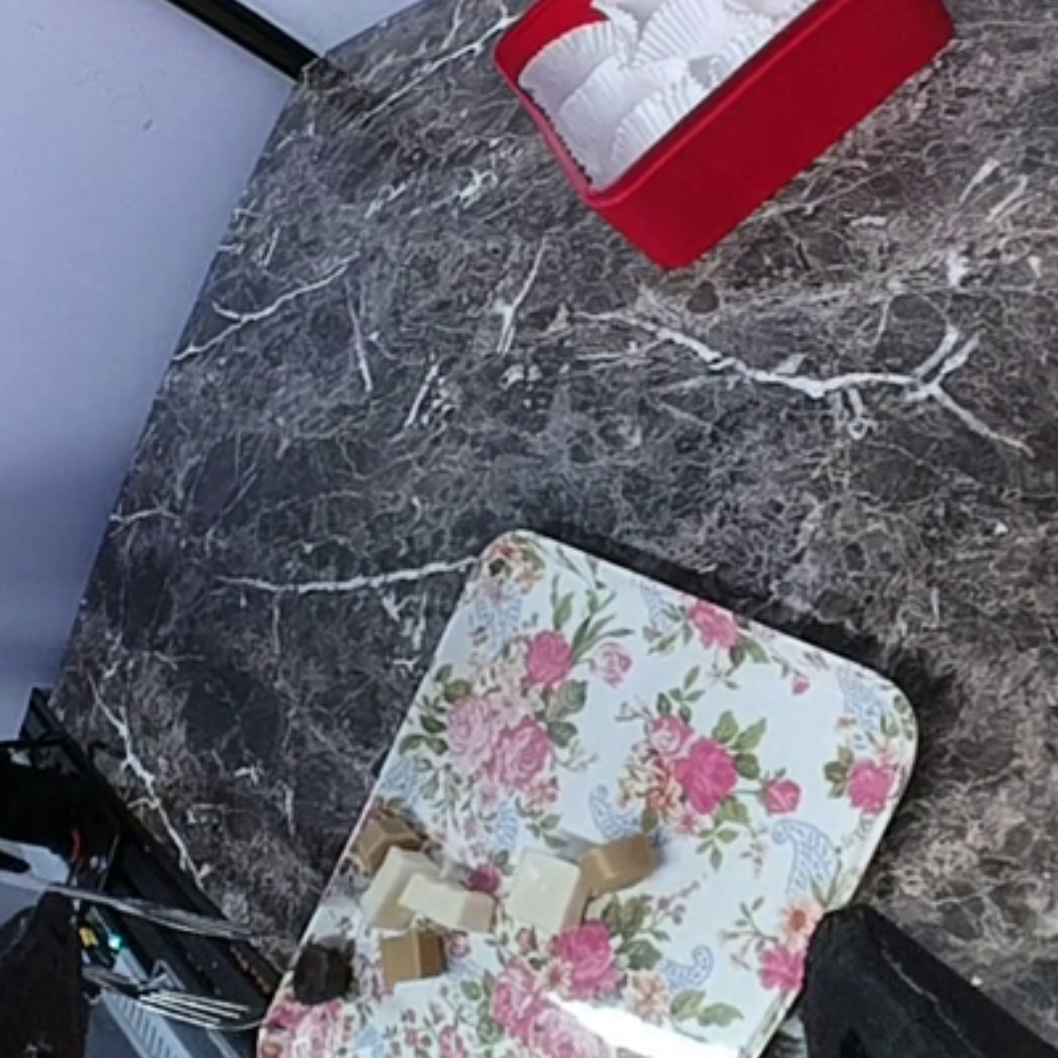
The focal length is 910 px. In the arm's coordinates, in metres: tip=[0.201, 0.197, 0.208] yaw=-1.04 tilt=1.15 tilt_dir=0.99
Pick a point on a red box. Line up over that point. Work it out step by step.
Red box: pixel (845, 56)
Spot straight below the gripper: (936, 927)
Error right in the picture ≈ 0.063 m (measured parallel to the ground, though from here the point appears left of the landing spot)
Error up in the picture ≈ 0.309 m
Picture right, in the arm's axes = (cos(yaw), sin(yaw)) = (cos(-1.04), sin(-1.04)) = (0.506, -0.862)
Picture up, in the arm's axes = (-sin(yaw), cos(yaw)) = (0.862, 0.506)
Move = error right × picture right + error up × picture up = 0.063 × (0.506, -0.862) + 0.309 × (0.862, 0.506) = (0.298, 0.102) m
Goal = tip + move = (0.201, 0.197) + (0.298, 0.102) = (0.499, 0.299) m
Distance to move = √(0.298² + 0.102²) = 0.315 m
Already lined up (within 0.02 m)? 0.315 ≥ 0.02, so no
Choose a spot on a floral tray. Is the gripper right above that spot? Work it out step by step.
Floral tray: pixel (599, 704)
Spot straight below the gripper: (936, 927)
Error right in the picture ≈ -0.117 m
Error up in the picture ≈ 0.101 m
Picture right, in the arm's axes = (cos(yaw), sin(yaw)) = (cos(-1.04), sin(-1.04)) = (0.506, -0.862)
Picture up, in the arm's axes = (-sin(yaw), cos(yaw)) = (0.862, 0.506)
Move = error right × picture right + error up × picture up = -0.117 × (0.506, -0.862) + 0.101 × (0.862, 0.506) = (0.028, 0.152) m
Goal = tip + move = (0.201, 0.197) + (0.028, 0.152) = (0.229, 0.349) m
Distance to move = √(0.028² + 0.152²) = 0.155 m
Lined up (within 0.02 m)? 0.155 ≥ 0.02, so no
